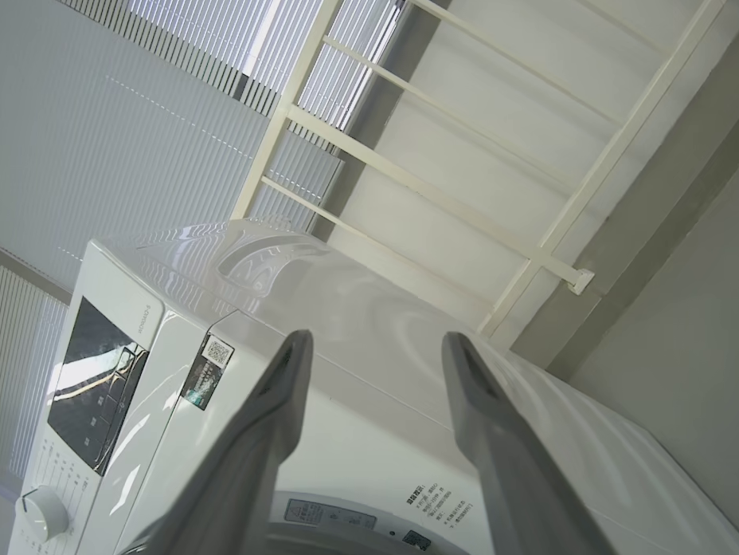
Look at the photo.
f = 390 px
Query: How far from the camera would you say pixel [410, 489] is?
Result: 0.293m.
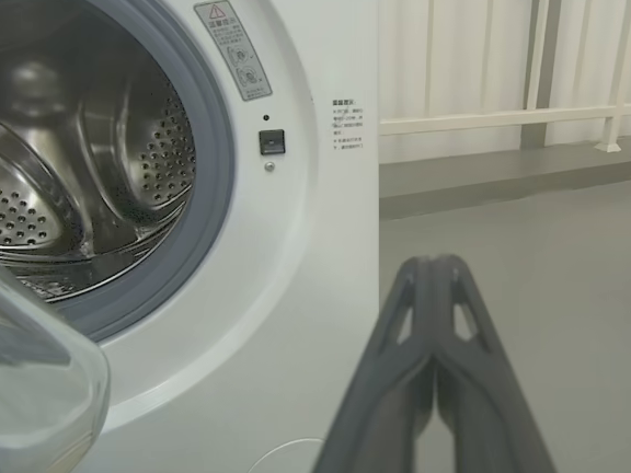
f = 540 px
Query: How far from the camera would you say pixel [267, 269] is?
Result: 0.533m.
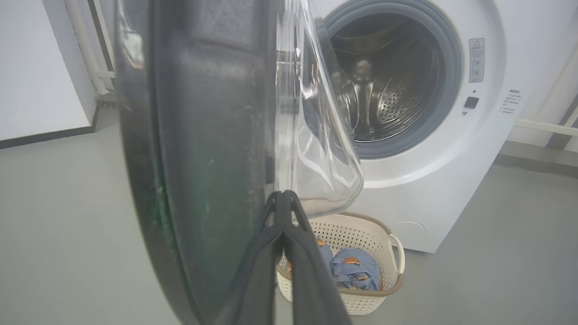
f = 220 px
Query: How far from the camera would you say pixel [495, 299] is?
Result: 0.554m.
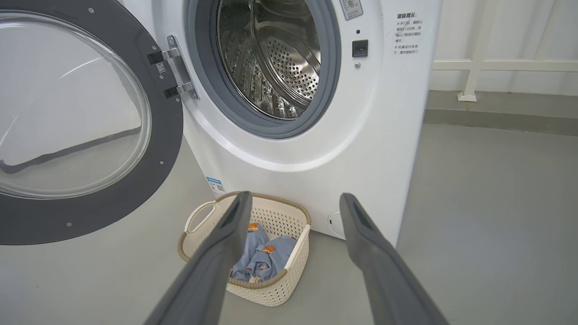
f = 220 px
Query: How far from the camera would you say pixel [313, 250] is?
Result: 0.578m.
